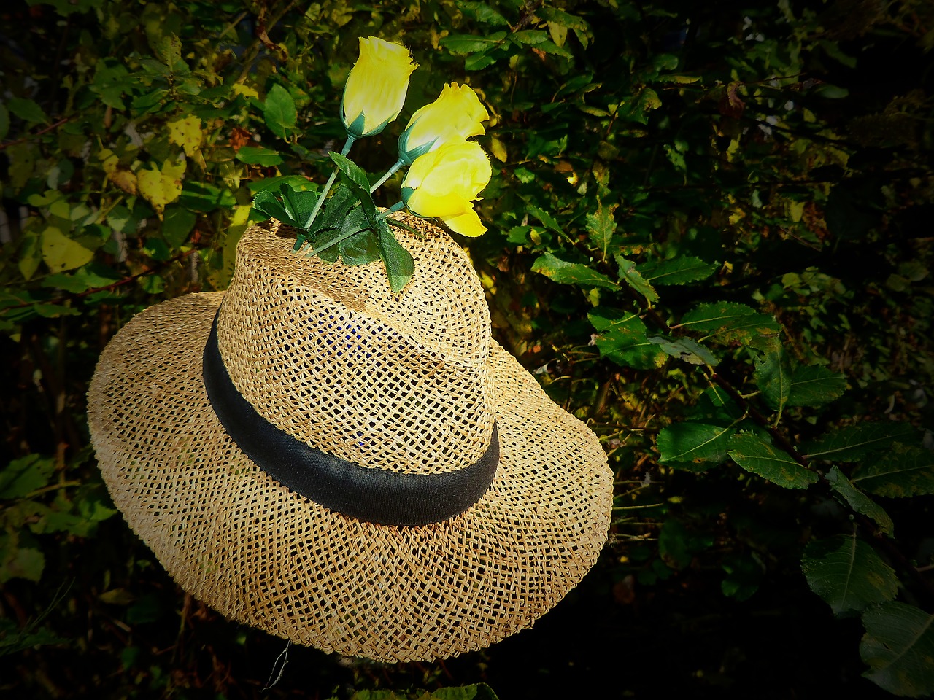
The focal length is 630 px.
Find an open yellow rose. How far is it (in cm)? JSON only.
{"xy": [376, 87], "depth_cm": 35.6}
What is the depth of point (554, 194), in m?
0.623
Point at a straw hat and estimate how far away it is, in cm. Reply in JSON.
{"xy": [357, 446], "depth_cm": 37.3}
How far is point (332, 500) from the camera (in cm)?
38.2
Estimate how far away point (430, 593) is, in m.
0.390
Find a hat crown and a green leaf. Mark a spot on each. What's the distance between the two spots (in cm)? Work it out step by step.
Hat crown: at (363, 352), depth ≈ 36.1 cm
Green leaf: at (857, 440), depth ≈ 43.7 cm
Difference in the image plane ≈ 33.3 cm
Depth difference = 43.7 - 36.1 = 7.6 cm
Total distance = √(difference in the image plane² + depth difference²) = √(33.3² + 7.6²) = 34.2 cm
